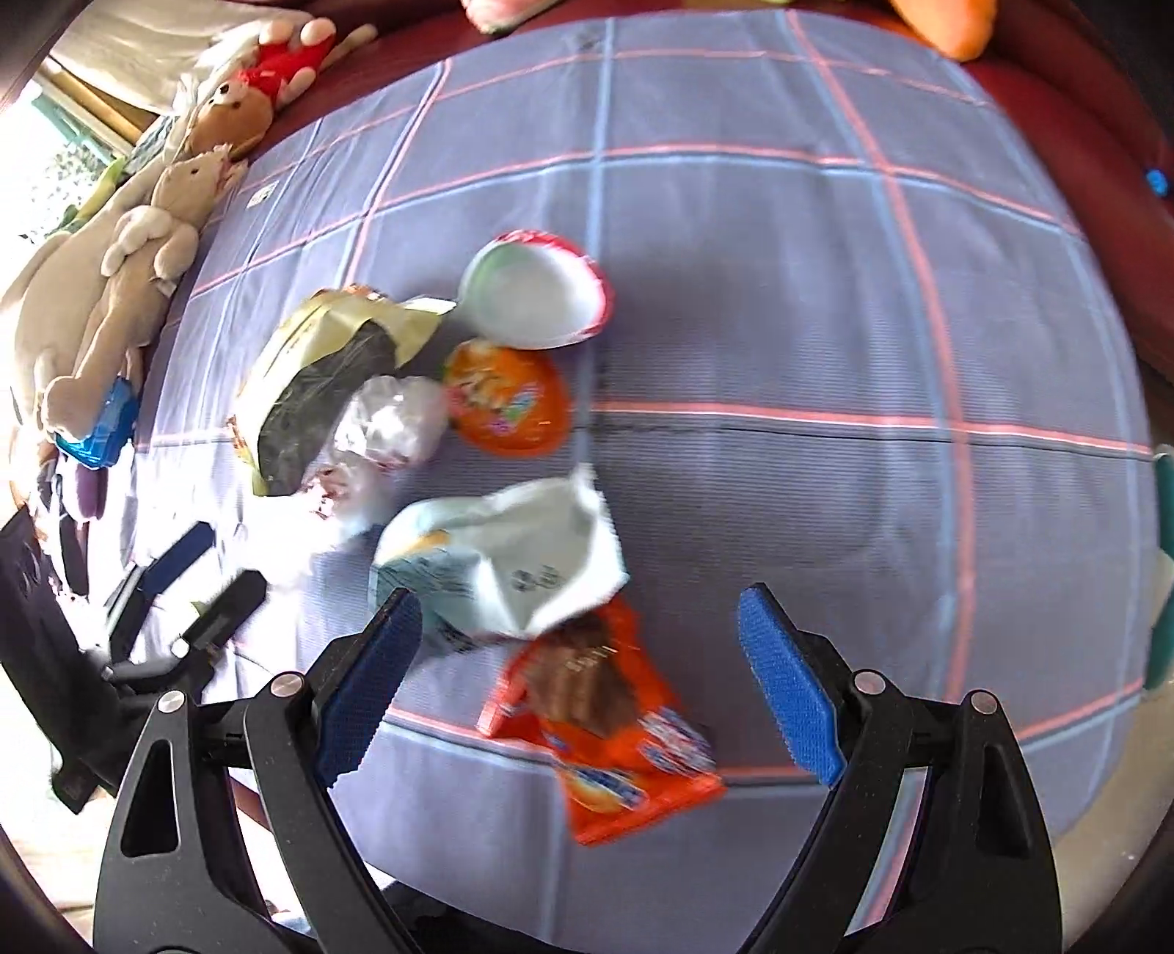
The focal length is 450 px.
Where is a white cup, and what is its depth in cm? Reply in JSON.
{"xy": [535, 290], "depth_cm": 19.4}
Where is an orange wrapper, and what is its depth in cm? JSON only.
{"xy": [608, 726], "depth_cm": 13.0}
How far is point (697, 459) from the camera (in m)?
0.179
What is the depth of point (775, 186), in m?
0.193
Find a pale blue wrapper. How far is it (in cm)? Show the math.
Position in the image: (507, 565)
Edge pixels: (477, 497), (511, 641)
Apparent span = √((511 − 477)² + (641 − 497)²) = 148 px
Physical span ≈ 5.1 cm
Depth = focal length × physical span / apparent span = 450 × 5.1 / 148 = 15.5 cm
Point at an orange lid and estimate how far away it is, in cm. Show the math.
Position in the image: (507, 400)
Edge pixels: (493, 454), (519, 352)
Apparent span = √((519 − 493)² + (454 − 352)²) = 105 px
Physical span ≈ 4.6 cm
Depth = focal length × physical span / apparent span = 450 × 4.6 / 105 = 19.7 cm
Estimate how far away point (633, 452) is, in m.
0.186
